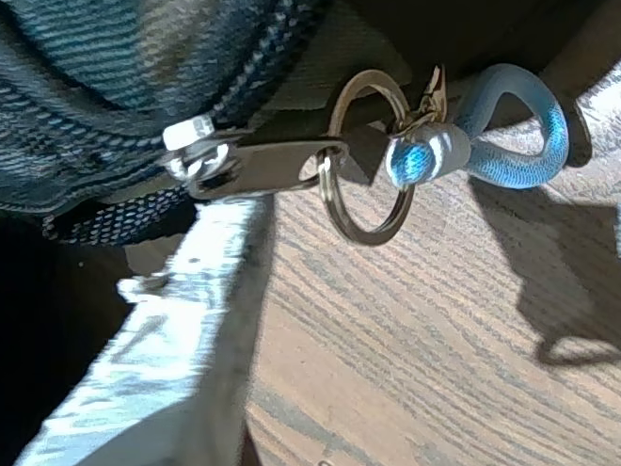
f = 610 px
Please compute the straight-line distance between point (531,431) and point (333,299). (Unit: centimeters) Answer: About 10.9 cm
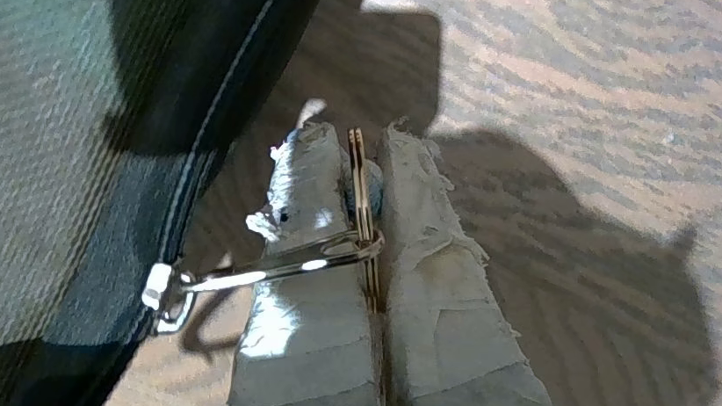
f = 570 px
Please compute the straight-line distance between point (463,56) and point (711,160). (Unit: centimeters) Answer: About 13.2 cm
